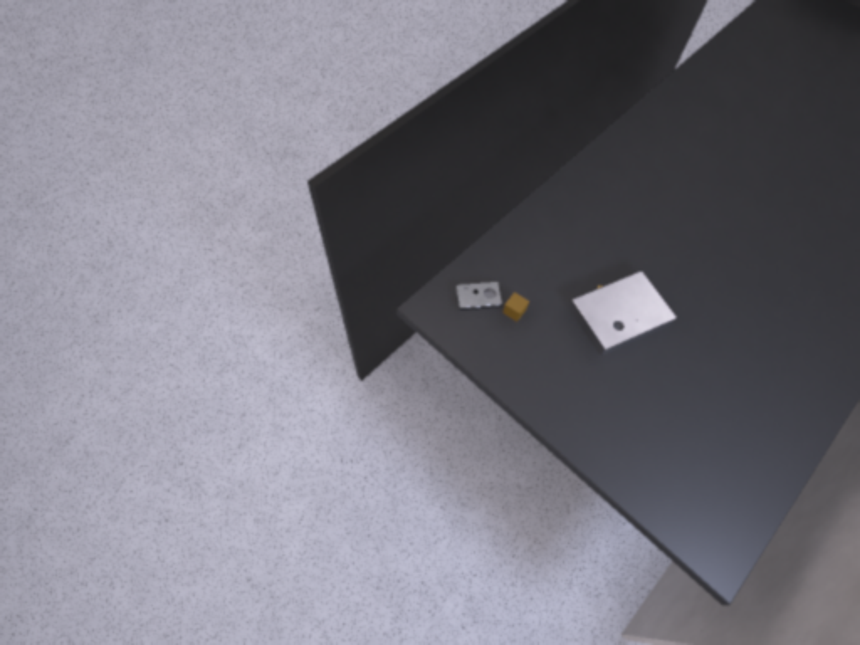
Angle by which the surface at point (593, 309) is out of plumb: 89 degrees
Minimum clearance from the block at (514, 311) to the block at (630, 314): 0.09 metres
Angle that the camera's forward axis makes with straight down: 28 degrees
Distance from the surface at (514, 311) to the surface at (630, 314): 0.22 metres
